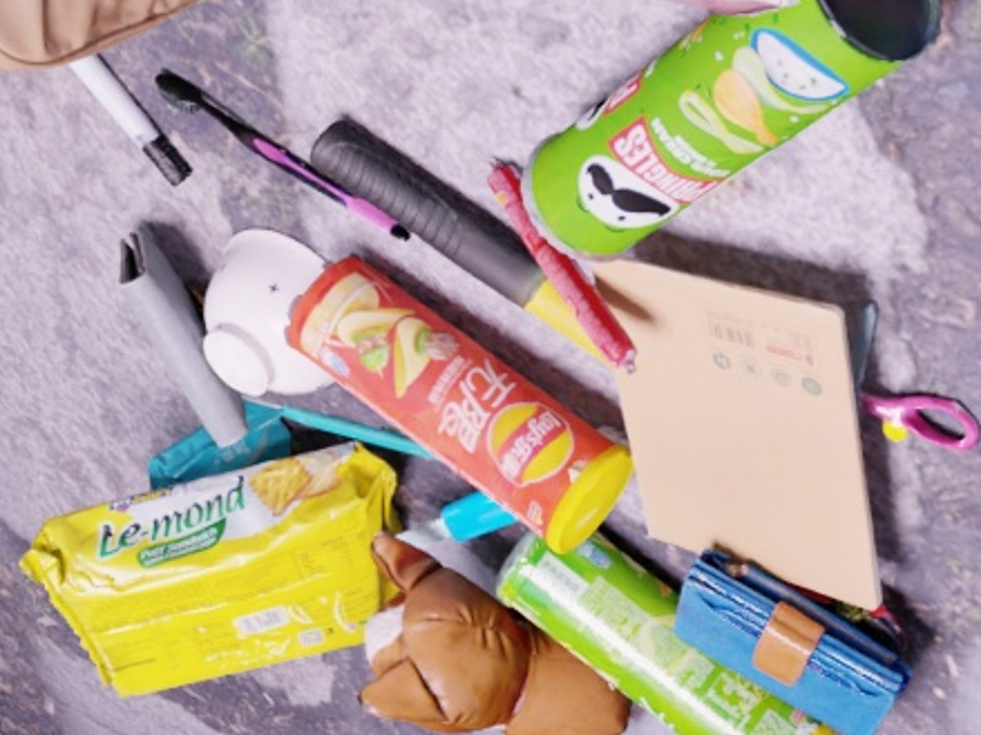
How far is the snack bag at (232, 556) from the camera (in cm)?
136.5
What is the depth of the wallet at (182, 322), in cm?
133.0
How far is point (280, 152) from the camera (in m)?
1.21
